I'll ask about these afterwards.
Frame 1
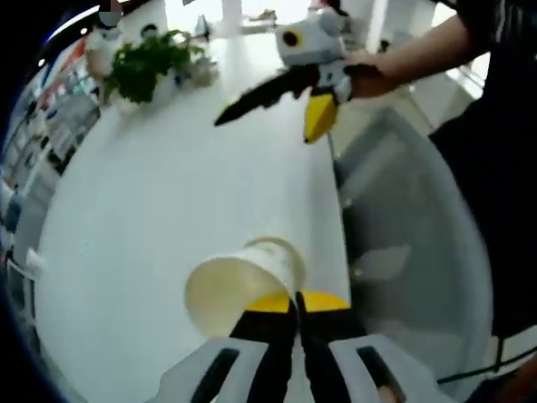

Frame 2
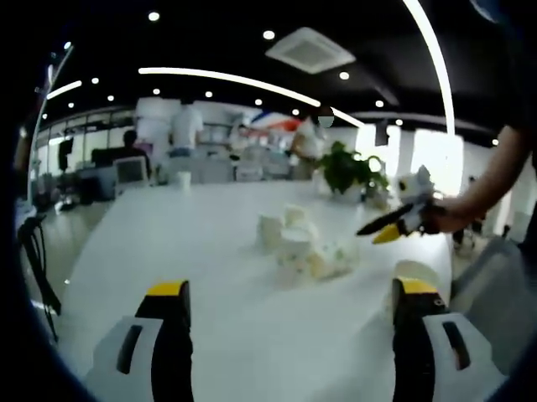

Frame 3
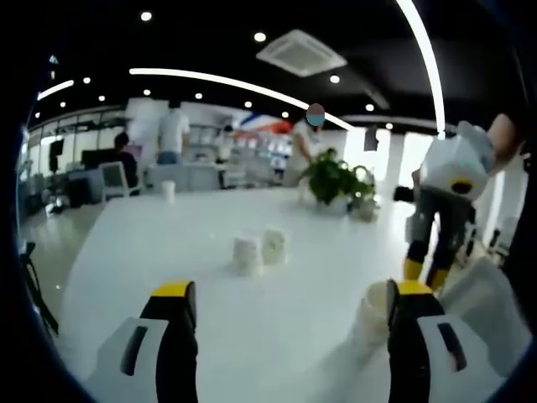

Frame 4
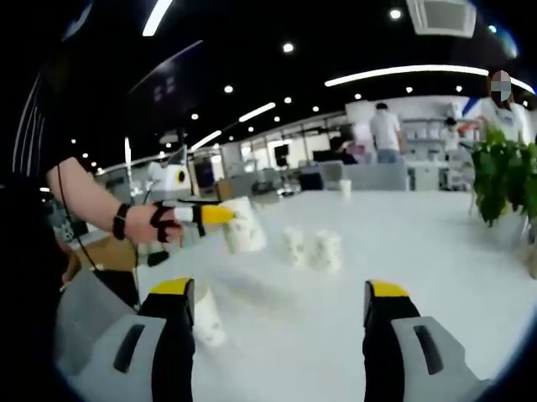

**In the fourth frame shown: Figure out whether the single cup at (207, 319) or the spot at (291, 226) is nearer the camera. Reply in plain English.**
The single cup at (207, 319) is nearer the lens.

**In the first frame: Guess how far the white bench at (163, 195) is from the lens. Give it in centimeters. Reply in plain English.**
35.8cm, roughly.

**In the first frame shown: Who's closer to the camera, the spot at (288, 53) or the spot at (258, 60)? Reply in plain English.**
It looks like the spot at (288, 53) is nearer.

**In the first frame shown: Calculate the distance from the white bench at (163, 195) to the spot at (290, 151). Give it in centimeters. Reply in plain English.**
They're about 27.6cm apart.

